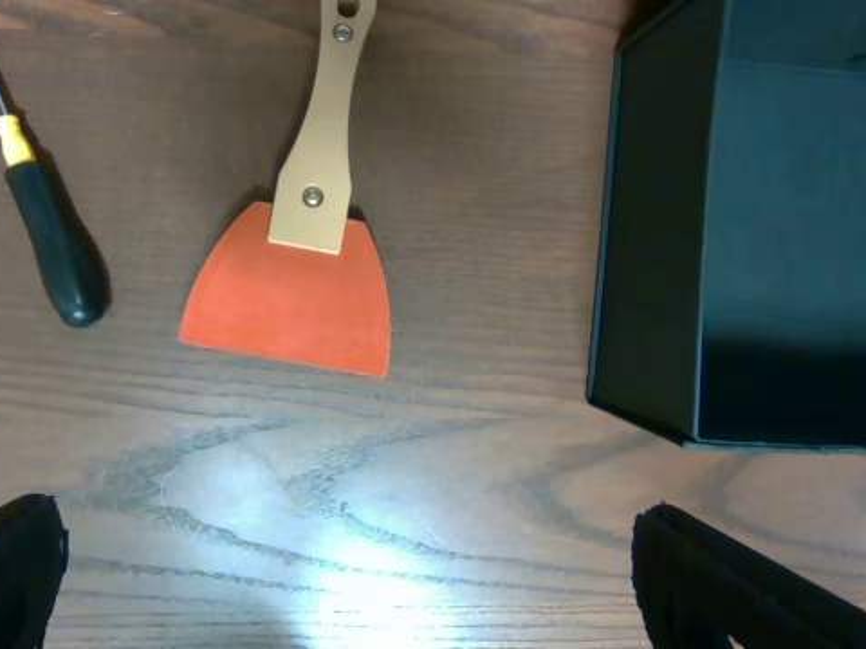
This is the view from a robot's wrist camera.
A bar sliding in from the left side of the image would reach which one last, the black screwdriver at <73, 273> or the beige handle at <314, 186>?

the beige handle

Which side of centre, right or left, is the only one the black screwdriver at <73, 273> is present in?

left

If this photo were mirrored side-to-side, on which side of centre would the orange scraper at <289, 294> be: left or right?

right

